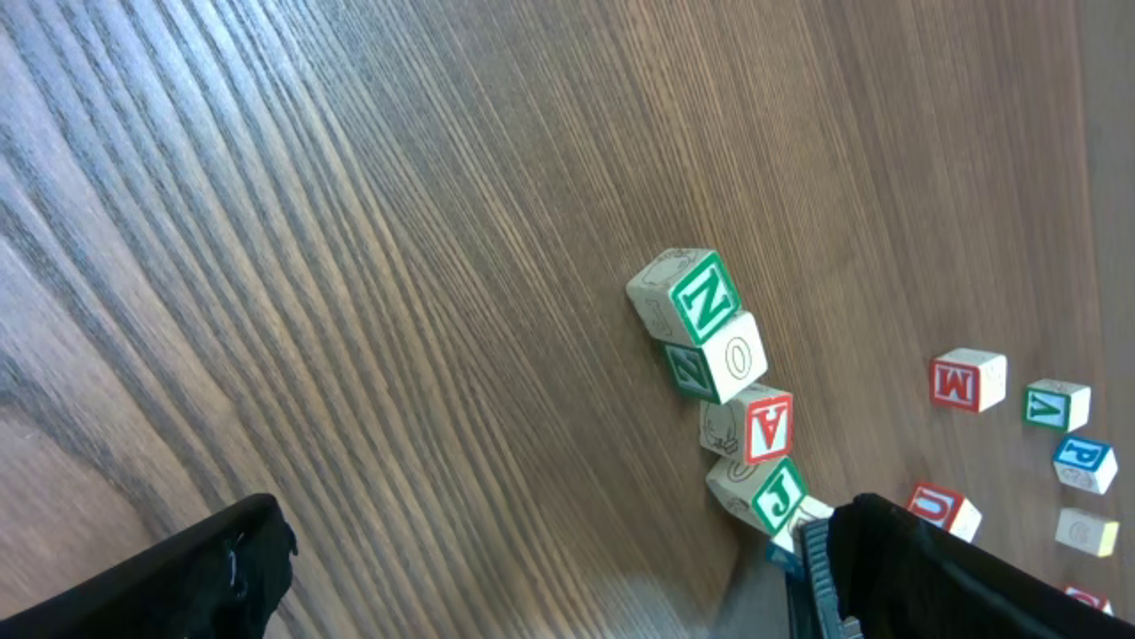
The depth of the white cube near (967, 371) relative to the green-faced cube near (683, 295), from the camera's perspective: farther.
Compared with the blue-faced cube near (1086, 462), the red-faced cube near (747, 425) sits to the left in the photo.
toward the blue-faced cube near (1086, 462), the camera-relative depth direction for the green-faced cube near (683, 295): farther
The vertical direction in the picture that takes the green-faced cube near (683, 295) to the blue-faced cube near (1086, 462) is down.
